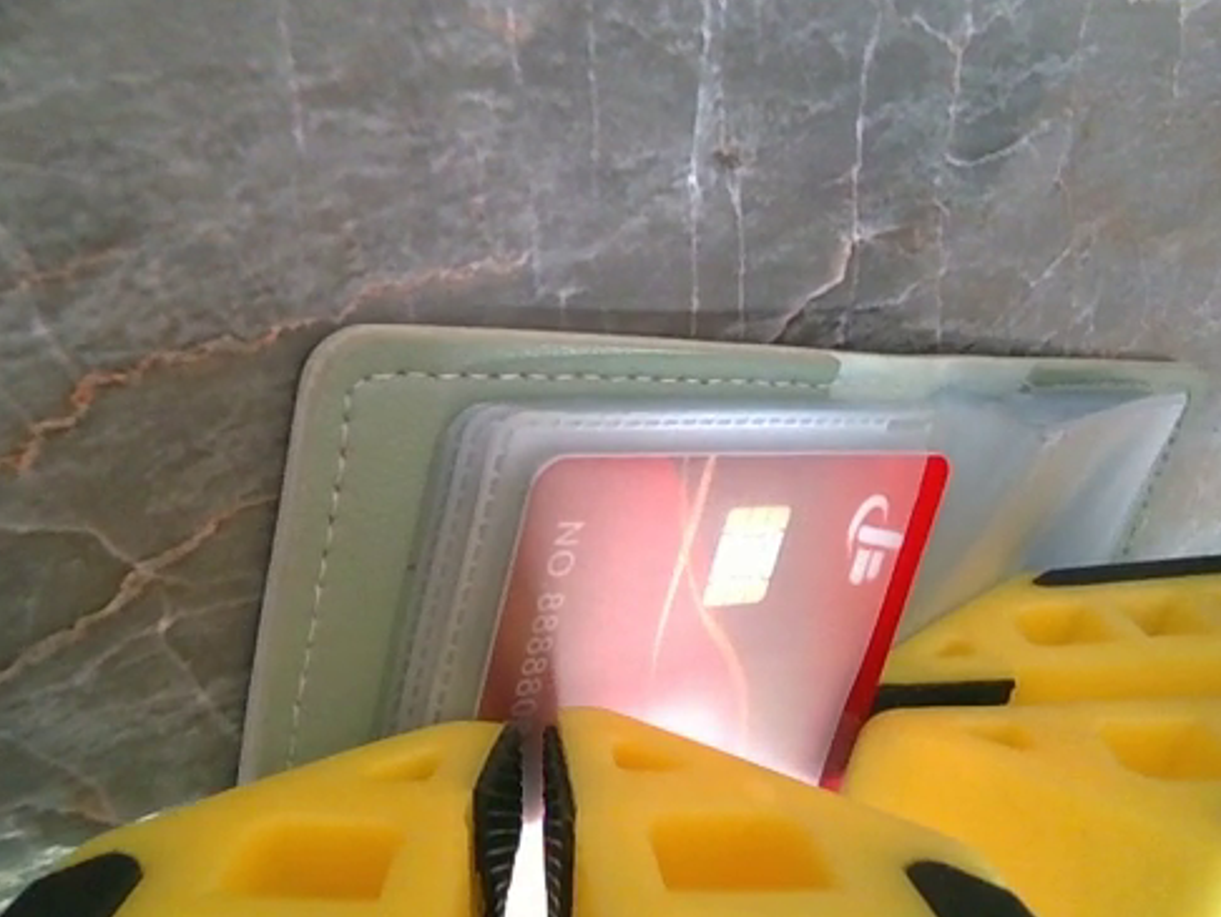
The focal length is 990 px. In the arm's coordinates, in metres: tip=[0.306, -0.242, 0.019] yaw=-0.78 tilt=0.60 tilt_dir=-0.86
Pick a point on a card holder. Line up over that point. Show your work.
Card holder: pixel (355, 536)
Spot straight below the gripper: (517, 752)
Gap right in the image ≈ -0.010 m
Gap up in the image ≈ 0.025 m
Image right, in the arm's axes = (cos(yaw), sin(yaw)) = (cos(-0.78), sin(-0.78)) = (0.711, -0.703)
Image up, in the arm's axes = (-sin(yaw), cos(yaw)) = (0.703, 0.711)
Move = gap right * image right + gap up * image up = -0.010 * (0.711, -0.703) + 0.025 * (0.703, 0.711) = (0.010, 0.025) m
Target = tip + move = (0.306, -0.242) + (0.010, 0.025) = (0.316, -0.217) m
Distance to move = sqrt(0.010^2 + 0.025^2) = 0.027 m
Already lined up (within 0.02 m)? 0.027 >= 0.02, so no
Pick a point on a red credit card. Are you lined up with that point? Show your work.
Red credit card: pixel (669, 611)
Spot straight below the gripper: (517, 752)
Gap right in the image ≈ 0.017 m
Gap up in the image ≈ 0.010 m
Image right, in the arm's axes = (cos(yaw), sin(yaw)) = (cos(-0.78), sin(-0.78)) = (0.711, -0.703)
Image up, in the arm's axes = (-sin(yaw), cos(yaw)) = (0.703, 0.711)
Move = gap right * image right + gap up * image up = 0.017 * (0.711, -0.703) + 0.010 * (0.703, 0.711) = (0.019, -0.005) m
Target = tip + move = (0.306, -0.242) + (0.019, -0.005) = (0.325, -0.247) m
Distance to move = sqrt(0.019^2 + (-0.005)^2) = 0.01965 m
Lined up (within 0.02 m)? 0.01965 < 0.02, so yes
